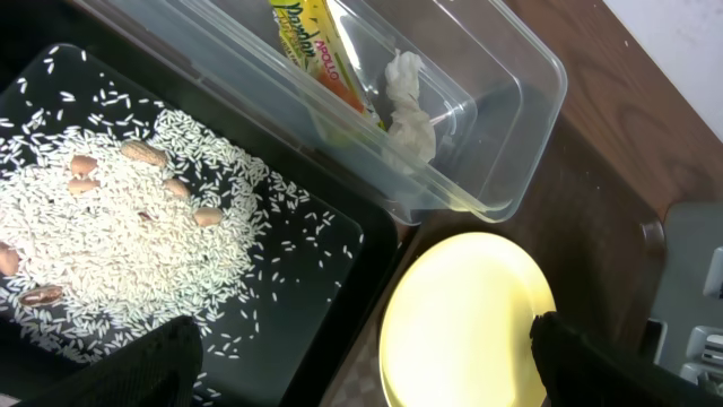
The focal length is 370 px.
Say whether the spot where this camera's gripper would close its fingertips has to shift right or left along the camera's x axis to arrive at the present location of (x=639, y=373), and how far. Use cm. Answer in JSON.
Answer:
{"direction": "right", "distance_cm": 4.8}

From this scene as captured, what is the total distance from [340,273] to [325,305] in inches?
1.08

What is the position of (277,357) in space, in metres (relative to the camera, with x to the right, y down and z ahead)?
(-0.064, 0.112, 0.269)

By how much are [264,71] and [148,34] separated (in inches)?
4.25

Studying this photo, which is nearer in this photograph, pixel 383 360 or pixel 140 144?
pixel 140 144

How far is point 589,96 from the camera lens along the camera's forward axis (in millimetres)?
423

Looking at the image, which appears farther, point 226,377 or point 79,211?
point 226,377

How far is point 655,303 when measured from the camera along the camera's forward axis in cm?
41.1

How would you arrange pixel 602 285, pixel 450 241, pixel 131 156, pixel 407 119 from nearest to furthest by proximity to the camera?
pixel 131 156 → pixel 407 119 → pixel 450 241 → pixel 602 285

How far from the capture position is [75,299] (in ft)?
0.74

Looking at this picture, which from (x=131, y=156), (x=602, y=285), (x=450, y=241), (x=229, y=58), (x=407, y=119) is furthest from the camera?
(x=602, y=285)

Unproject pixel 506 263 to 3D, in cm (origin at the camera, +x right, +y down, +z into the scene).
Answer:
(13.5, 5.6, 34.6)

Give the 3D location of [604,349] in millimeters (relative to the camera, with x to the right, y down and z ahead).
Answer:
(47, 28, 71)

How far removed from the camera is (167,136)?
0.25m

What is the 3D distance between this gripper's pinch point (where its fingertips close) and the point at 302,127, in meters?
0.19

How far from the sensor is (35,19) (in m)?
0.22

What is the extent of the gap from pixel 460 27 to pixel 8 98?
298 millimetres

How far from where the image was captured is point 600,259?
0.41m

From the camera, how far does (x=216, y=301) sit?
0.26 metres

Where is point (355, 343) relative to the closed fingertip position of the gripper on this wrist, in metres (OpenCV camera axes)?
(-0.006, 0.075, 0.193)

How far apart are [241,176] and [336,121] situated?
0.336 ft

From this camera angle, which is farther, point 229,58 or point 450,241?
point 450,241

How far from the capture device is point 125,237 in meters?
0.24

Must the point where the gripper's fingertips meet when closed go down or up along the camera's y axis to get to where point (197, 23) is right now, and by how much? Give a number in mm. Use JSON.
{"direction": "up", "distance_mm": 127}

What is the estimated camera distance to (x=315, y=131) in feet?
0.83

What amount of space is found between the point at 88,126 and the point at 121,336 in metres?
0.14

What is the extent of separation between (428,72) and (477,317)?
22.6 cm
